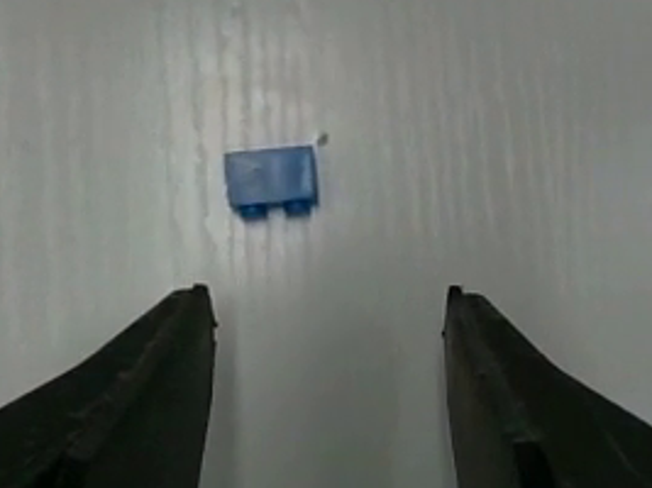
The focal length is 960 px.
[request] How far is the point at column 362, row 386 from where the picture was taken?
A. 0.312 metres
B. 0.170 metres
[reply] B
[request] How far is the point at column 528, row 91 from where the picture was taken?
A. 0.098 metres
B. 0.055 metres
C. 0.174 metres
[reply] C
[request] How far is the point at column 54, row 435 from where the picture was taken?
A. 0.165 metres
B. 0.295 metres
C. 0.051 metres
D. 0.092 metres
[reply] D
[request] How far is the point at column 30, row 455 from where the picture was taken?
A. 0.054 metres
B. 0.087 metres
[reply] B
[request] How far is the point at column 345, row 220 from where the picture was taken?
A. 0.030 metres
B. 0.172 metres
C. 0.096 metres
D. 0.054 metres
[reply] B
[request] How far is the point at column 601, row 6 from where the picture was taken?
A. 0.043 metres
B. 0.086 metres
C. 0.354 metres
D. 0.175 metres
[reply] D
